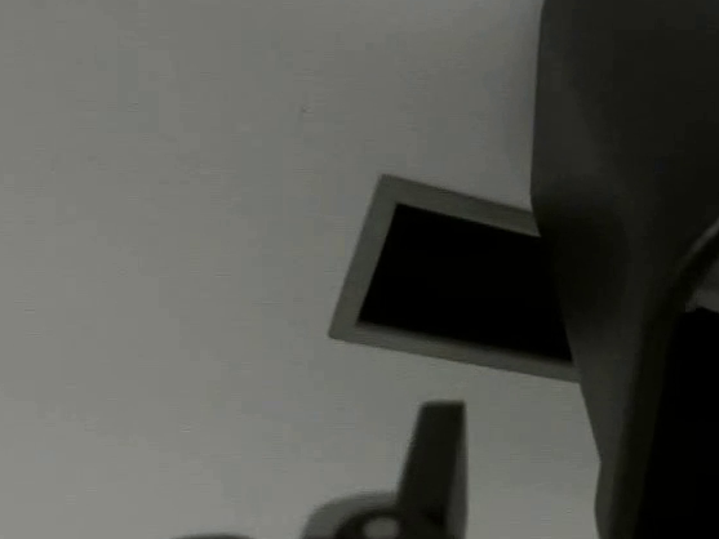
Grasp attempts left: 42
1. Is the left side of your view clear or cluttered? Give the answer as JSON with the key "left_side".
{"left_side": "clear"}
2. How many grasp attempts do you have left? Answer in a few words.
42 grasp attempts
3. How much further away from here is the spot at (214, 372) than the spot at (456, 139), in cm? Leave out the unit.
5.4
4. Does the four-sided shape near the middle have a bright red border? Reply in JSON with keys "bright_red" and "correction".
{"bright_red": false, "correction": "The border is grey, not bright red."}
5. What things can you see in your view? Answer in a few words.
Pale surface, framed black shape, large dark curved object, dark blurry part at the bottom
